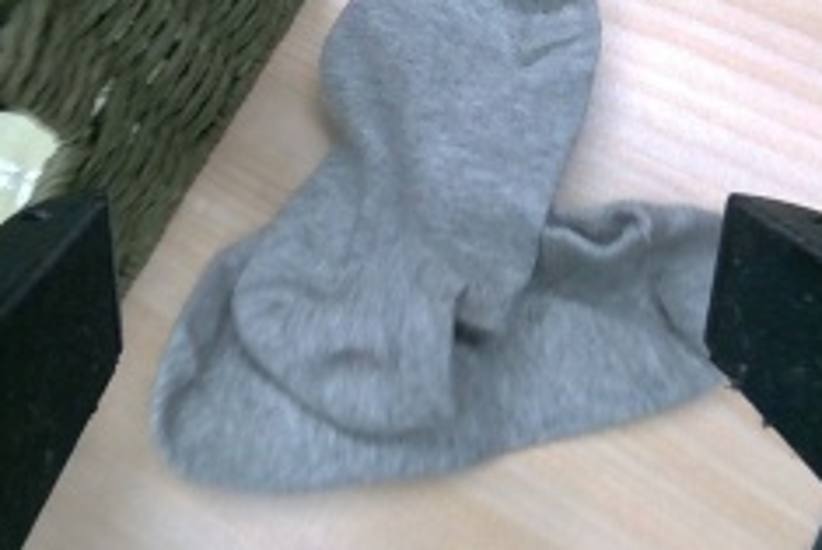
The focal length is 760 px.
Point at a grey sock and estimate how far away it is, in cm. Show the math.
Location: (428, 239)
Endpoints: (335, 147), (542, 224)
Span in pixels = sqrt((542 - 335)^2 + (224 - 147)^2) = 221 px
Actual span: about 6.3 cm
Distance = focal length * actual span / span in pixels = 760 * 6.3 / 221 = 21.7 cm
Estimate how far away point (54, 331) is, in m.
0.08
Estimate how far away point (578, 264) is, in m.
0.20
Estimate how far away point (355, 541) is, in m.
0.20
